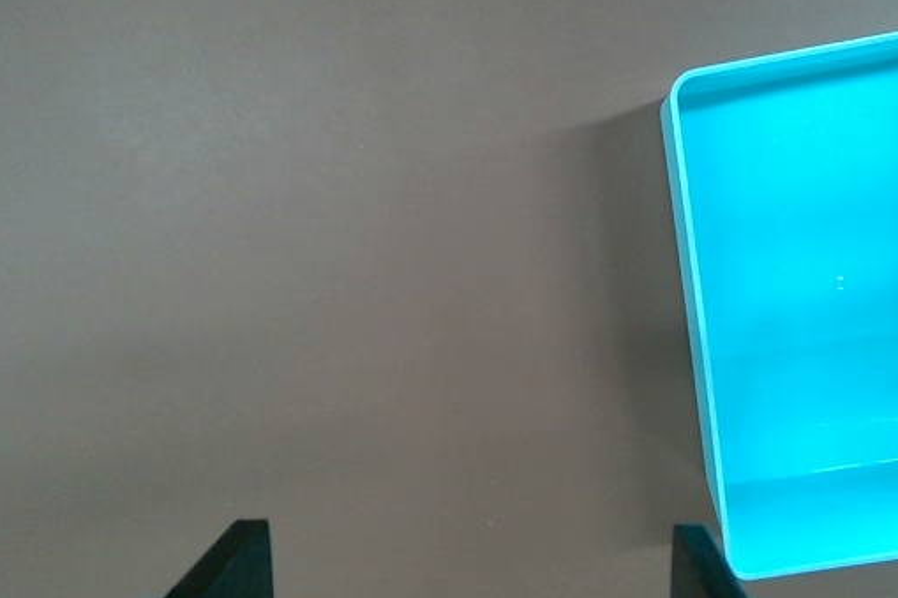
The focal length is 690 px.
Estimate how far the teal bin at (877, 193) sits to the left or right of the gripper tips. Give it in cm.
right: 26.4cm
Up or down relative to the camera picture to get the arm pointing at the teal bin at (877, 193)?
up
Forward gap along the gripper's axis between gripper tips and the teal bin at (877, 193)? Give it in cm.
32.5cm
